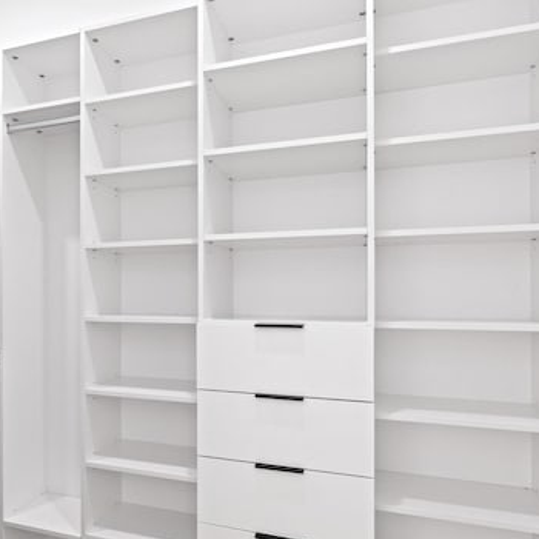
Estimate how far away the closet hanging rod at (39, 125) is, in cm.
208.8
